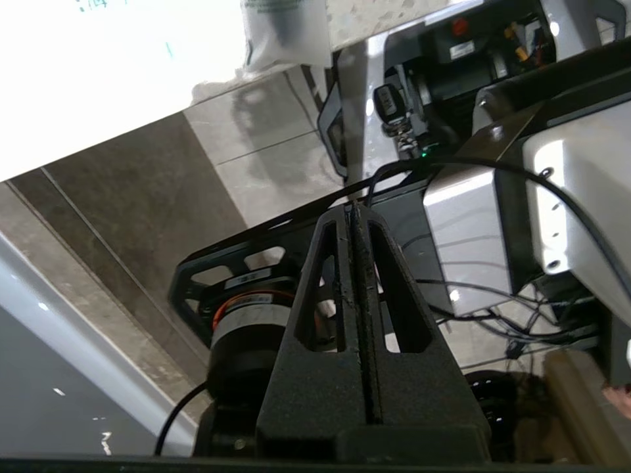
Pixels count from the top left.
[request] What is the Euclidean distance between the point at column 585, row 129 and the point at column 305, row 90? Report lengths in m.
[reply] 0.750
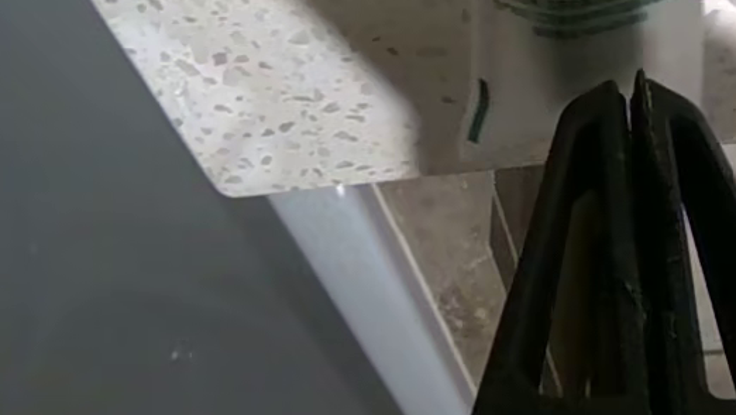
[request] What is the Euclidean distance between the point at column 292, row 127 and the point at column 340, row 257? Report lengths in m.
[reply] 0.425
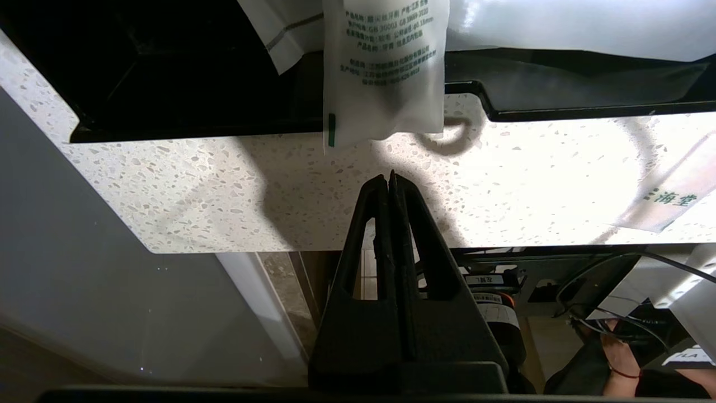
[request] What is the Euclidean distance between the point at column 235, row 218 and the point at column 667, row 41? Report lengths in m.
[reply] 0.207
